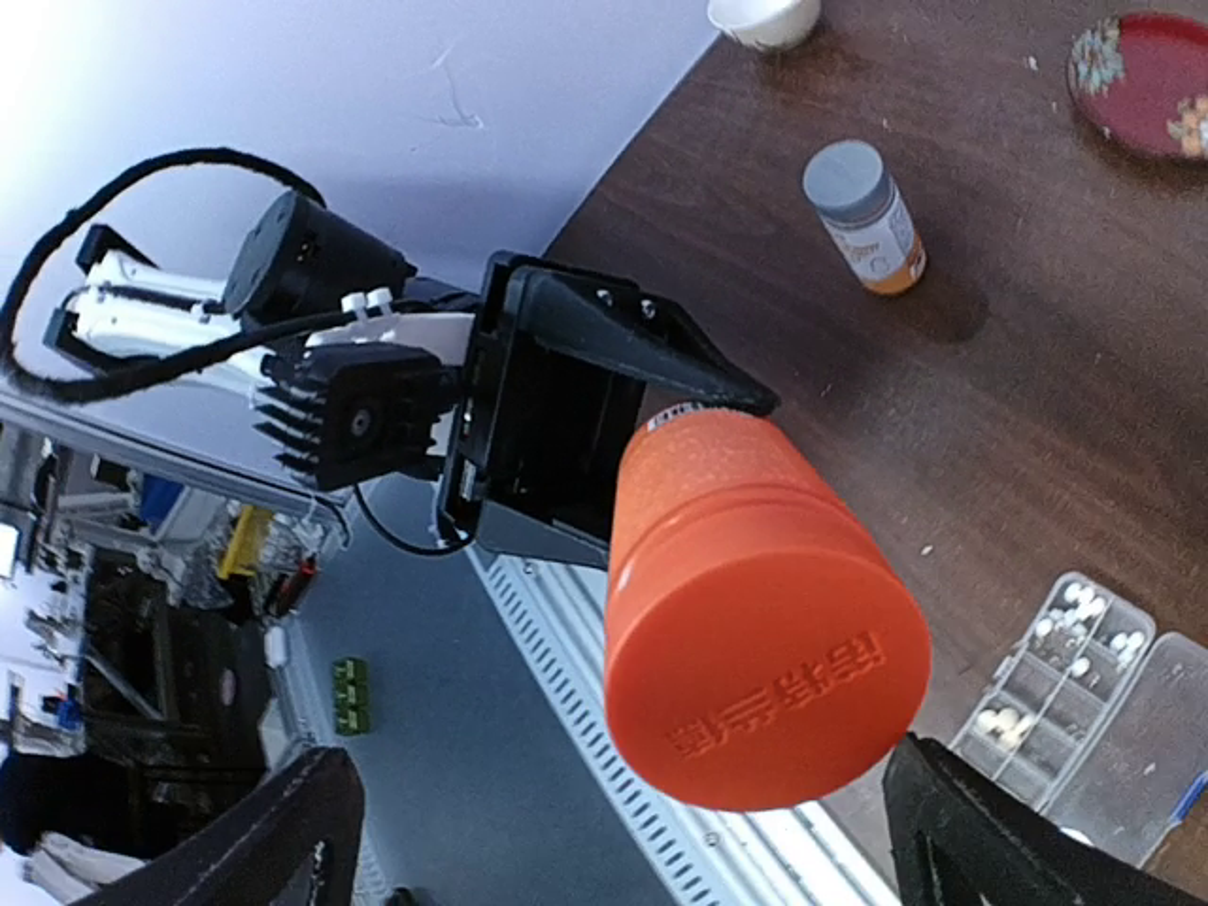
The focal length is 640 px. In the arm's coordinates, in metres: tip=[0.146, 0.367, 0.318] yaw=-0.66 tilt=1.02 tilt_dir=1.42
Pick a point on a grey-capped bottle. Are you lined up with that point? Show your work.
Grey-capped bottle: at (863, 216)
Where the gripper would land if lowered vertically: (636, 789)
Gap right in the picture ≈ 0.021 m
Gap up in the picture ≈ 0.272 m
Picture right, in the arm's axes = (cos(yaw), sin(yaw)) = (cos(-0.66), sin(-0.66)) = (0.790, -0.613)
Picture up, in the arm's axes = (-sin(yaw), cos(yaw)) = (0.613, 0.790)
Move = gap right * picture right + gap up * picture up = 0.021 * (0.790, -0.613) + 0.272 * (0.613, 0.790) = (0.183, 0.202) m
Target = tip + move = (0.146, 0.367) + (0.183, 0.202) = (0.329, 0.569) m
Distance to move = sqrt(0.183^2 + 0.202^2) = 0.273 m
Lined up (within 0.02 m)? 0.273 >= 0.02, so no
